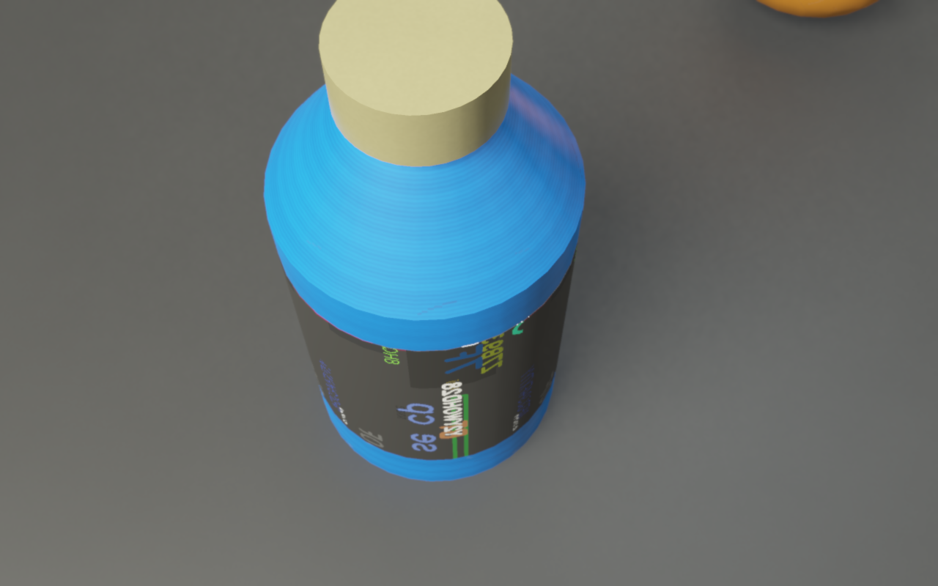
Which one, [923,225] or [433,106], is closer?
[433,106]

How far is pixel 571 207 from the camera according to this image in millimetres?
192

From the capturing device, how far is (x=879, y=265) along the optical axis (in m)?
0.29

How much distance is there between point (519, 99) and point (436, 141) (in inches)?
1.03

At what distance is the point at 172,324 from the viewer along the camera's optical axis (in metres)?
0.28

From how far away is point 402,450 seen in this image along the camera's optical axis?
242 millimetres

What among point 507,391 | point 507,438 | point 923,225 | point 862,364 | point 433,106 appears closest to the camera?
point 433,106

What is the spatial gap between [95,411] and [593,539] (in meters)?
0.13

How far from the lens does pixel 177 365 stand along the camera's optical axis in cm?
27.4

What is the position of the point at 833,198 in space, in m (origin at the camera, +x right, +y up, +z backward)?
(0.102, 0.027, -0.298)

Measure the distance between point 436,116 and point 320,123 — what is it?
0.03 metres

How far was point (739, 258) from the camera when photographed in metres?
0.29

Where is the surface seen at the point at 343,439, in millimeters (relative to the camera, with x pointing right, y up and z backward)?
(-31, -36, -264)

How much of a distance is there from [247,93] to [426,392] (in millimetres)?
144

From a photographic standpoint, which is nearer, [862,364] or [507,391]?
[507,391]

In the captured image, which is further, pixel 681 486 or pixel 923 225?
pixel 923 225

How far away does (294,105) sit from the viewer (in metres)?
0.31

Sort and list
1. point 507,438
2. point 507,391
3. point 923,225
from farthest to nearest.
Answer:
point 923,225, point 507,438, point 507,391

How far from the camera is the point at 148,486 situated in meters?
0.26

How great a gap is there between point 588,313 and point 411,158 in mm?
123

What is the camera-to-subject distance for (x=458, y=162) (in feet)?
0.56

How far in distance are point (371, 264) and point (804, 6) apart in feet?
0.61

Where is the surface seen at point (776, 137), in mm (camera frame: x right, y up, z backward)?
(89, 45, -308)
